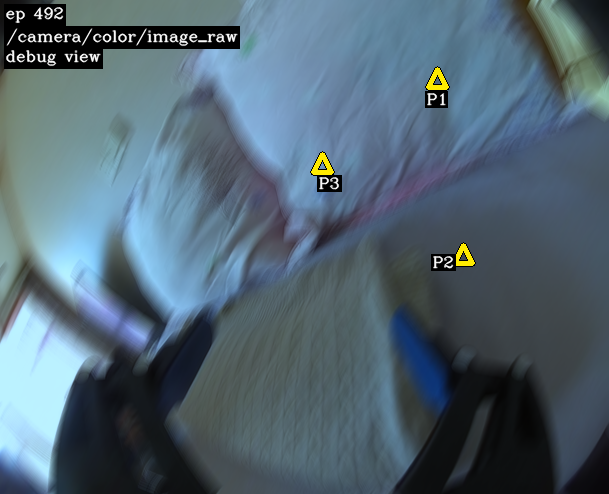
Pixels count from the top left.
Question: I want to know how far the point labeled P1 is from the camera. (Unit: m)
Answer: Looks like 0.145 m.

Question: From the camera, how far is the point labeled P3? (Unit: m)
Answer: Close to 0.245 m.

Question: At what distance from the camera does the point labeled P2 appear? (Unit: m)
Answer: Somewhere near 0.166 m.

